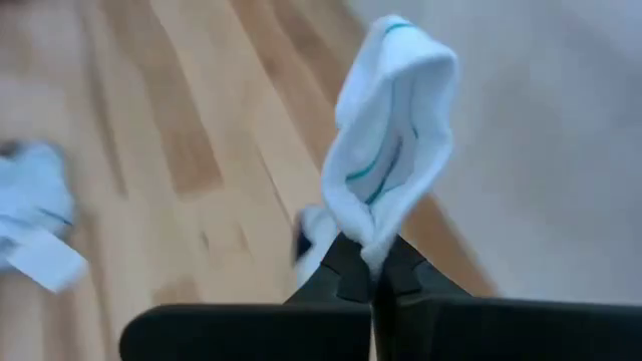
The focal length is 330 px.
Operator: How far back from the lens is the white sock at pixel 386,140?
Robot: Estimated at 3.5 in.
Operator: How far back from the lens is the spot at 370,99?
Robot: Estimated at 3.2 in.
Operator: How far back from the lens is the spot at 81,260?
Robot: Estimated at 11.3 in.
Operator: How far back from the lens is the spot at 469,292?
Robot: Estimated at 10.3 in.
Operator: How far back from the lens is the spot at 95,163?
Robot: Estimated at 13.1 in.
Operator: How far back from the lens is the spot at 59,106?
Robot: Estimated at 14.4 in.
